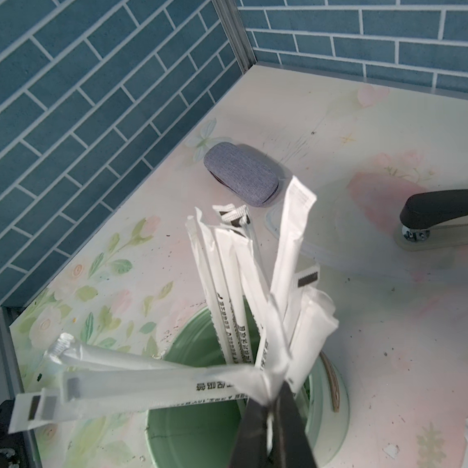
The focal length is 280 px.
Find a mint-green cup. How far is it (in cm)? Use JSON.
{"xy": [192, 433], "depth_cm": 18.9}
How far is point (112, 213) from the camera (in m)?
0.615
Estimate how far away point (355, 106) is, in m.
0.458
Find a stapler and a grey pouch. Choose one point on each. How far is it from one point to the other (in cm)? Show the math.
Stapler: at (458, 217), depth ≈ 26.7 cm
Grey pouch: at (233, 166), depth ≈ 43.7 cm
Gap in the image plane ≈ 24.9 cm
Depth gap = 43.7 − 26.7 = 17.0 cm
Straight-line distance = √(gap in the image plane² + depth gap²) = √(24.9² + 17.0²) = 30.1 cm
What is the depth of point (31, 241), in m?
0.528
